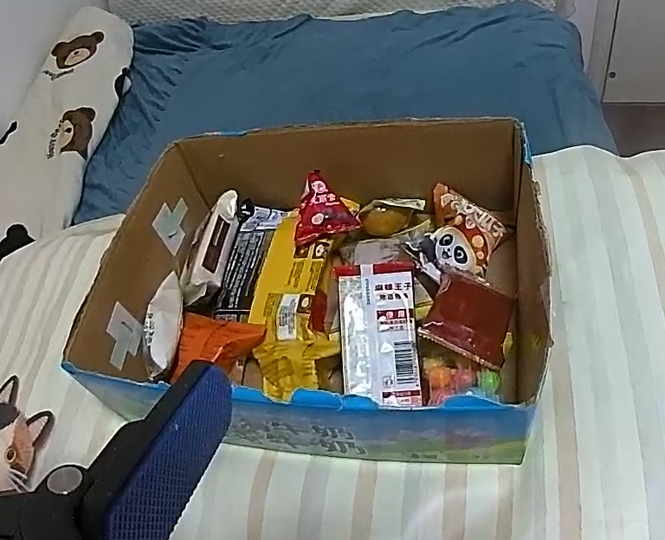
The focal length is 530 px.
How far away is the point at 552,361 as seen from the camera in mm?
378

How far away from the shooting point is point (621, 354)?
35.9 cm

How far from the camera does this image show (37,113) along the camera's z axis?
1.260 m

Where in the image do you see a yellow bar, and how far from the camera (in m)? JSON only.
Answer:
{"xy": [287, 295], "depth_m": 0.359}

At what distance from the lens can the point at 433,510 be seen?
0.347 m

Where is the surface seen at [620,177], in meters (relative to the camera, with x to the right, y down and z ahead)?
(0.282, -0.088, 0.461)

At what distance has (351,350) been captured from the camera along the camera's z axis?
304 millimetres

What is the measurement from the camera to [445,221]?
0.474m

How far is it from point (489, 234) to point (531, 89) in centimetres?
64.0

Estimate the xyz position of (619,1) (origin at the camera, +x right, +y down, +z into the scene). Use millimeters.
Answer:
(834, -806, 1266)

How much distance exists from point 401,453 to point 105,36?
1.518 m

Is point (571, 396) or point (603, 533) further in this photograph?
point (571, 396)

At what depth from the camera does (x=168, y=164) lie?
0.489 metres

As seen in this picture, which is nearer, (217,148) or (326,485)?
(326,485)

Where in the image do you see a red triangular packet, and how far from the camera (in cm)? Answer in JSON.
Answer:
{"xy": [322, 214], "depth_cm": 40.3}

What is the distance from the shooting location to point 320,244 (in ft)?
1.253

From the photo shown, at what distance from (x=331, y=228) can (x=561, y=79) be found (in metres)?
0.803

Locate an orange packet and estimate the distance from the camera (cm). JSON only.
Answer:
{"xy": [214, 348], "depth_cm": 34.4}

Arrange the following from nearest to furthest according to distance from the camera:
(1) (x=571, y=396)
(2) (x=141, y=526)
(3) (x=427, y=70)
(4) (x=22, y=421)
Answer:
(2) (x=141, y=526)
(1) (x=571, y=396)
(4) (x=22, y=421)
(3) (x=427, y=70)

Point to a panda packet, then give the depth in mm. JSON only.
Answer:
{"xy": [467, 234], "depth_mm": 454}

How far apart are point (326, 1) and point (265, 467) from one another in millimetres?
1385
